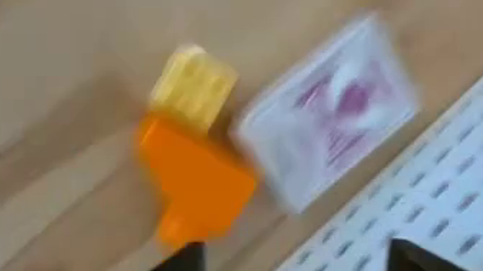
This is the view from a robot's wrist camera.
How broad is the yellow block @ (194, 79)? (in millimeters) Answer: about 35 mm
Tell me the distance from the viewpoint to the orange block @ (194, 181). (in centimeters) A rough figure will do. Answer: about 23 cm
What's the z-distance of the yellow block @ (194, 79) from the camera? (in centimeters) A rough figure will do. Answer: about 23 cm
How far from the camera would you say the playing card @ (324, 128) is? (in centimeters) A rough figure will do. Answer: about 26 cm
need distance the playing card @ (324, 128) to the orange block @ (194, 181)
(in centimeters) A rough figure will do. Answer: about 8 cm
